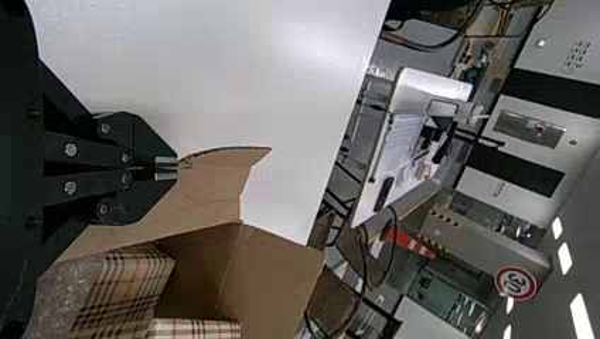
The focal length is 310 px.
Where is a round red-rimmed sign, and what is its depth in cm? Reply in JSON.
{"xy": [515, 281], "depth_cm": 396.7}
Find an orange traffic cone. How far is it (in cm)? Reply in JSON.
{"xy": [411, 240], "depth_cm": 457.6}
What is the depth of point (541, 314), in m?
5.400
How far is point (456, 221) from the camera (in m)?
7.456
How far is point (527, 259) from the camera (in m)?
6.498
